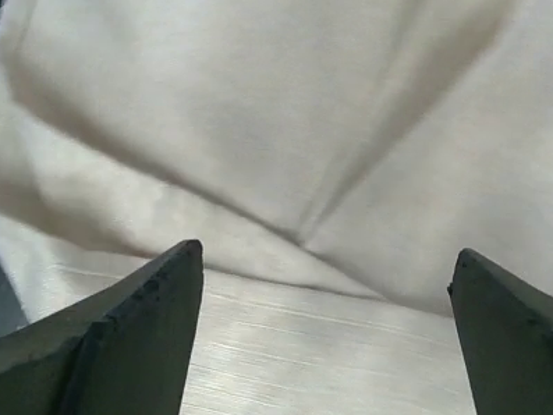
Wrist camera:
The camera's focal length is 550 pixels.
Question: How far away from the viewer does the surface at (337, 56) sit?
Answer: The surface at (337, 56) sits about 21 cm away.

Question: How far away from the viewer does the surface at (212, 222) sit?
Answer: The surface at (212, 222) sits about 22 cm away.

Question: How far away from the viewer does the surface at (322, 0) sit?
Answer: The surface at (322, 0) sits about 21 cm away.

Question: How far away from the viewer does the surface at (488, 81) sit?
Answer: The surface at (488, 81) sits about 19 cm away.

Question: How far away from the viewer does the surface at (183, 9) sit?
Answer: The surface at (183, 9) sits about 21 cm away.

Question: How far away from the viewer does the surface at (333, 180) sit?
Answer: The surface at (333, 180) sits about 21 cm away.

